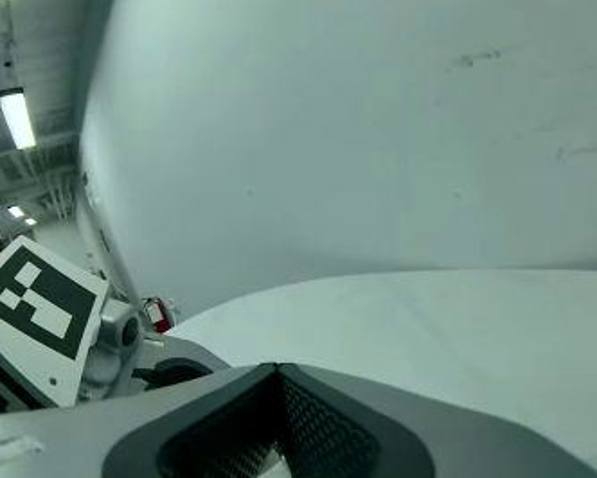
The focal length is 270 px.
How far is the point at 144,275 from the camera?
2.024 metres

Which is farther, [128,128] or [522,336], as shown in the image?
[128,128]

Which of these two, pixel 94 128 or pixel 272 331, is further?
pixel 94 128

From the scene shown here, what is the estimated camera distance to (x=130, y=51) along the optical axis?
0.910 metres

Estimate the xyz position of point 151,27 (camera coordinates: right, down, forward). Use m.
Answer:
(-0.514, -0.756, 0.744)

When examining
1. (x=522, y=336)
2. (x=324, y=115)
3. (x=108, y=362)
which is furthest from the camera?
(x=324, y=115)

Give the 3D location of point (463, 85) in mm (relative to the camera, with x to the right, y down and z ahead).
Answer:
(230, -211, 317)

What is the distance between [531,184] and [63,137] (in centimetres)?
381.5

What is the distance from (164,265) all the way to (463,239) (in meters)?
1.539

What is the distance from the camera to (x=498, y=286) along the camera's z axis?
337mm

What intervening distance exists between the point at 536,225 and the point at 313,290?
0.394m

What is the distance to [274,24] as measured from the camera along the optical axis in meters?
0.463

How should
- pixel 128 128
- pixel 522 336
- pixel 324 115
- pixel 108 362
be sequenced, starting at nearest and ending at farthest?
pixel 108 362, pixel 522 336, pixel 324 115, pixel 128 128

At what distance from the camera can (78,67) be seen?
5.530ft

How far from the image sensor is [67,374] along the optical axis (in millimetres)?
89

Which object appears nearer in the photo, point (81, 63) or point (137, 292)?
point (81, 63)

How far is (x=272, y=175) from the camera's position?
2.066 ft

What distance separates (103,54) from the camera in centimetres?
115.6

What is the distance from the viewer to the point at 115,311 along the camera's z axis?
5.25 inches

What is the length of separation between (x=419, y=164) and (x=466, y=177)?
7.4cm

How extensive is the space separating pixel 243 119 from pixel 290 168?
0.604 ft

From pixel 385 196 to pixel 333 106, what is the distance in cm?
18.7

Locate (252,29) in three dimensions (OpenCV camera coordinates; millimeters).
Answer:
(-95, -457, 500)
